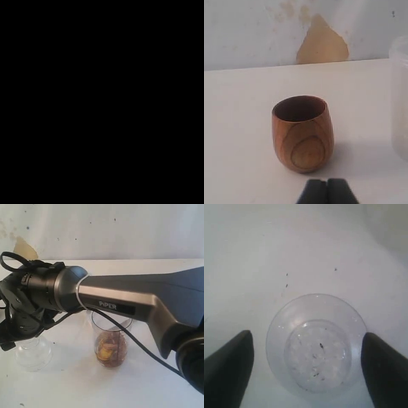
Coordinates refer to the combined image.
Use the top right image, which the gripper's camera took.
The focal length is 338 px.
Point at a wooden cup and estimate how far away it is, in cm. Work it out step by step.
Location: (302, 133)
Edge pixels: (298, 95), (307, 173)
Size in the image = sqrt((307 - 298)^2 + (173 - 95)^2) = 79 px
Physical size ≈ 9.4 cm
Depth = focal length * physical size / size in the image = 338 * 9.4 / 79 = 40.2 cm
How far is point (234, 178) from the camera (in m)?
0.410
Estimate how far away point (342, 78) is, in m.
0.648
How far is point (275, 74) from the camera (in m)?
0.684
